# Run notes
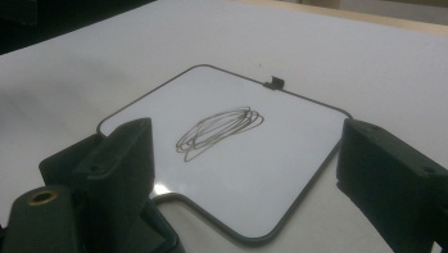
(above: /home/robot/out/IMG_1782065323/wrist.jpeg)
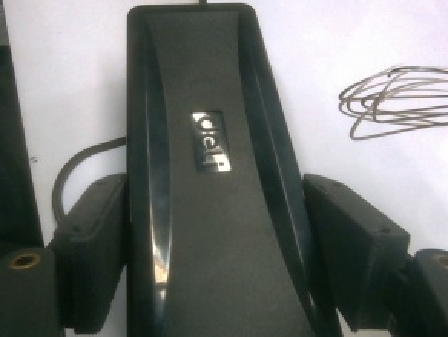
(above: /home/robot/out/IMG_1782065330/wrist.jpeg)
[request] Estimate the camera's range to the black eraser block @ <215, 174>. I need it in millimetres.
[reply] 87 millimeters
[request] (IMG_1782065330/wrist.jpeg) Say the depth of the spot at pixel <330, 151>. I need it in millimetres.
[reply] 142 millimeters
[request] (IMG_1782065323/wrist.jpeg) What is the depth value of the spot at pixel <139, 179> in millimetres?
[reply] 81 millimeters
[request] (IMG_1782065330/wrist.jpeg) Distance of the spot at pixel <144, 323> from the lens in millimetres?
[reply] 69 millimeters
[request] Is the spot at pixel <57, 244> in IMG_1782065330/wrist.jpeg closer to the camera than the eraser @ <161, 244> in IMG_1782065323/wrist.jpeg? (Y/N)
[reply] Y
